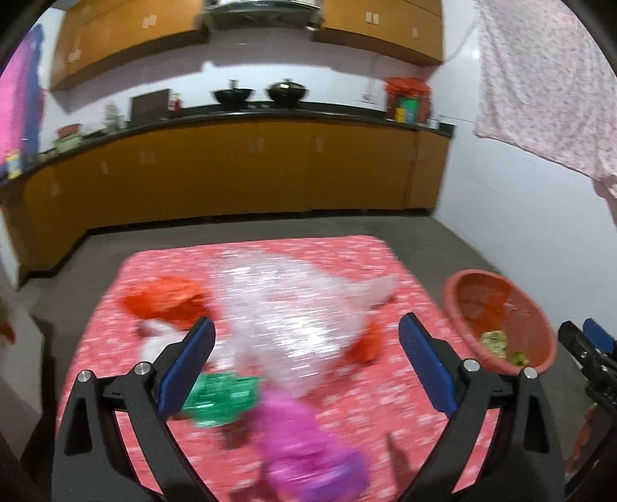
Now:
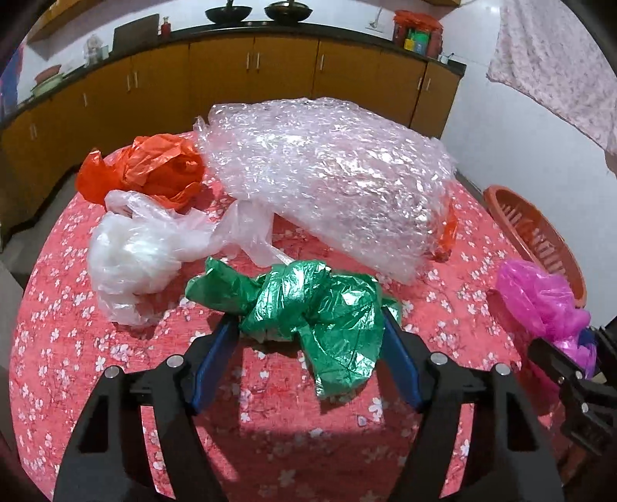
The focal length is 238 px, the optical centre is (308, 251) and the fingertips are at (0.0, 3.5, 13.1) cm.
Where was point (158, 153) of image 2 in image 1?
[176, 293]
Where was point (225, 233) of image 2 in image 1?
[220, 353]
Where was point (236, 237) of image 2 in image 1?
[225, 356]
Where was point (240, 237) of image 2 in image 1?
[228, 357]
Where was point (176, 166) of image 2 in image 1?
[189, 302]
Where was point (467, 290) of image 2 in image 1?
[387, 386]
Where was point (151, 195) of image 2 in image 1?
[172, 320]
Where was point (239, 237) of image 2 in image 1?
[227, 357]
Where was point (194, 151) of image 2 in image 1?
[199, 290]
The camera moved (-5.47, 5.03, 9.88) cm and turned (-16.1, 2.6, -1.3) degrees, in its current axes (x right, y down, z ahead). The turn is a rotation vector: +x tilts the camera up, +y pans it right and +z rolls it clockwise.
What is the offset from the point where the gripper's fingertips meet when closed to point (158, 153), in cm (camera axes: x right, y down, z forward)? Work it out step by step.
In image 1: (176, 293)
Lens distortion: too large to triangulate
Depth by eye: about 14.2 cm
Right of the camera: about -11.2 cm
Down from the camera: about -7.3 cm
From the fingertips = (right, down, depth) - fingertips = (-11.2, -7.3, 14.2) - (0.0, 3.5, 13.1) = (-11.2, -10.8, 1.1) cm
Is that point where the fingertips would close? no
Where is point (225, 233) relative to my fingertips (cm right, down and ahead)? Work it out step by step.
In image 1: (220, 353)
Lens distortion: too large to triangulate
Depth by eye: about 13.9 cm
Right of the camera: about -5.0 cm
Down from the camera: about -1.1 cm
From the fingertips = (right, down, depth) - fingertips = (-5.0, -1.1, 13.9) - (0.0, 3.5, 13.1) = (-5.0, -4.6, 0.8) cm
Is that point where the fingertips would close? no
